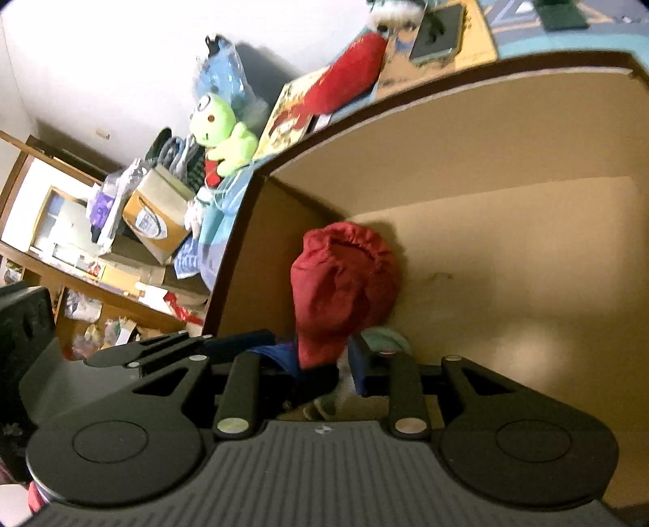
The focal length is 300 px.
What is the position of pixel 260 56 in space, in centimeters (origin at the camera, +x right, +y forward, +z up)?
(-15.5, 58.5, 49.9)

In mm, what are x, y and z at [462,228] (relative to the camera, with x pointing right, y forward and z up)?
(111, 226, 30)

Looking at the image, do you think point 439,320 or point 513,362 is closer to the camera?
point 513,362

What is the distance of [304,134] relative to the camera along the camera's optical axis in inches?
19.31

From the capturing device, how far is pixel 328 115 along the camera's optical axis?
0.46 metres

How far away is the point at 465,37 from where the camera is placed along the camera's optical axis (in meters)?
0.28

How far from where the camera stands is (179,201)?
26.20 inches

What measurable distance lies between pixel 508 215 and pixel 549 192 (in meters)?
0.04

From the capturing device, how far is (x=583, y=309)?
140 mm

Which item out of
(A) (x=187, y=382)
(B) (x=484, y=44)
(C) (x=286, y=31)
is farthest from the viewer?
(C) (x=286, y=31)

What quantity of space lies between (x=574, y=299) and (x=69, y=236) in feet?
13.53

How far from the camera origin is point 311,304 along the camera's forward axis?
237mm

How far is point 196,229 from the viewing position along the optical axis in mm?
613

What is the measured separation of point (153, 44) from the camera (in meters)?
0.55

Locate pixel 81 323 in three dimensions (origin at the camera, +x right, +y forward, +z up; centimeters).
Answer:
(-187.7, 173.4, -44.9)

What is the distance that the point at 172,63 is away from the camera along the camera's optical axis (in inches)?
24.66

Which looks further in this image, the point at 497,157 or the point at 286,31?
the point at 286,31

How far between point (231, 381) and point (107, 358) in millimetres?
126

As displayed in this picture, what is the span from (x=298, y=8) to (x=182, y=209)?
20.91 inches

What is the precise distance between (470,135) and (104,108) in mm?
1353

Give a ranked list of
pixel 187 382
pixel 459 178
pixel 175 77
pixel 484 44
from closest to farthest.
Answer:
pixel 187 382, pixel 459 178, pixel 484 44, pixel 175 77

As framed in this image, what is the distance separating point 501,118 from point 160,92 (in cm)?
100.9

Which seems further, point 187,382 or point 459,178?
point 459,178
